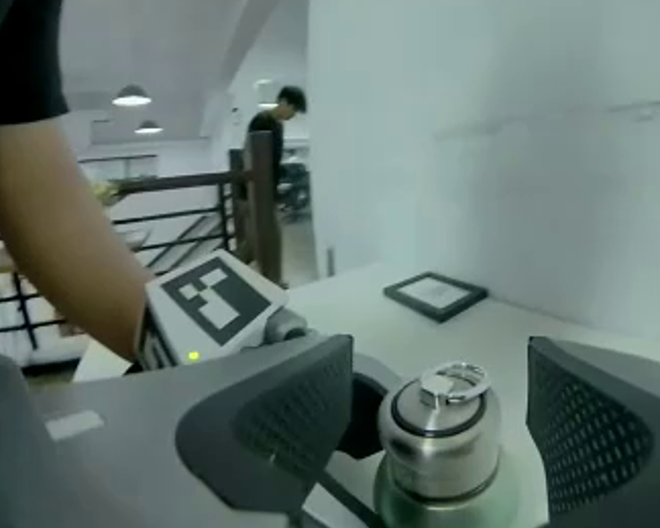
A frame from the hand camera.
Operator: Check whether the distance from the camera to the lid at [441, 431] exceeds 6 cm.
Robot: Yes.
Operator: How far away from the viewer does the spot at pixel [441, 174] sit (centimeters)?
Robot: Approximately 50.2 cm.
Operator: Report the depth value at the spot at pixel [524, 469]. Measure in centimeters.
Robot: Approximately 20.3 cm.
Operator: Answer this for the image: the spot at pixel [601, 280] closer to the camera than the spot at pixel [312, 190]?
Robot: Yes.
